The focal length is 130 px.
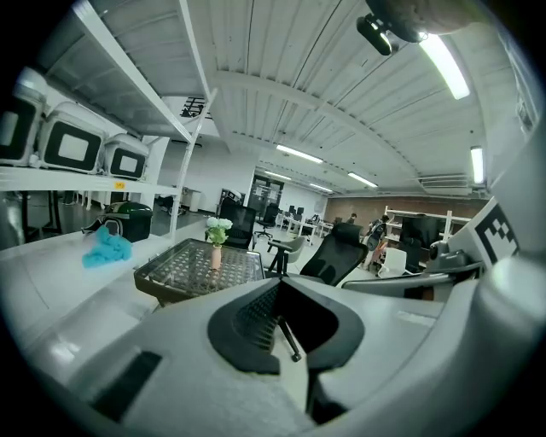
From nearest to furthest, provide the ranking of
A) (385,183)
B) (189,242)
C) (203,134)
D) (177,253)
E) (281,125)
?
(177,253) → (189,242) → (281,125) → (203,134) → (385,183)

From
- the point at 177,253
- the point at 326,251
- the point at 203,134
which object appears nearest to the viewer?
the point at 177,253

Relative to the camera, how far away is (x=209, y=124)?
3041 millimetres

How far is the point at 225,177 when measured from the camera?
4270 millimetres

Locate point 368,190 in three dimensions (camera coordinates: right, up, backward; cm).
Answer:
(377.4, 107.2, -452.8)

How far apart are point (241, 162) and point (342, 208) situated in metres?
4.514

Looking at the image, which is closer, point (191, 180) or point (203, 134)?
point (203, 134)

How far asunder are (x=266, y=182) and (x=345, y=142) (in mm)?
3175

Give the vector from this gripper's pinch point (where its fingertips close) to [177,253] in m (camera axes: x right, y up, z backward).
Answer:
(-0.623, -0.175, -0.575)

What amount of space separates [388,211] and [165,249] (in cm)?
521.6

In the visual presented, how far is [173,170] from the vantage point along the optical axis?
3.669 m

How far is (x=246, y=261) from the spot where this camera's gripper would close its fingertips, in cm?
83.2

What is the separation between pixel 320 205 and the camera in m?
5.196

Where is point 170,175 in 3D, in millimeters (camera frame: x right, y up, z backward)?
(-3669, 1459, -3654)

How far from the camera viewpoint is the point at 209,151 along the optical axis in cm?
398.6

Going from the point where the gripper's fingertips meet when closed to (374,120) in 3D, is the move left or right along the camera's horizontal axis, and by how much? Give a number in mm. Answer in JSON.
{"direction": "right", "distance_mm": 1673}

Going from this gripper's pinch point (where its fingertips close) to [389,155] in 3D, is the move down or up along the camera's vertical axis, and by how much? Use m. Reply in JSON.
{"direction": "up", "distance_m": 1.316}

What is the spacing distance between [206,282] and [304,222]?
391.0cm

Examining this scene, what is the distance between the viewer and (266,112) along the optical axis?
7.136ft

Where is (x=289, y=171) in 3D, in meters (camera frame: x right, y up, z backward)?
(0.565, 1.778, -4.889)

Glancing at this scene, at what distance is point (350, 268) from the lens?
0.809m

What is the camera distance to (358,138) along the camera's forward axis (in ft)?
7.051

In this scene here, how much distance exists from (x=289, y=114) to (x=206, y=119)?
2628 millimetres

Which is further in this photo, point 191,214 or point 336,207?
point 336,207

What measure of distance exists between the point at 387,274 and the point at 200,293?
2.602 metres

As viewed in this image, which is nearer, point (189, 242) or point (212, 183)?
point (189, 242)

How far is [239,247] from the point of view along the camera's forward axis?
63.81 inches
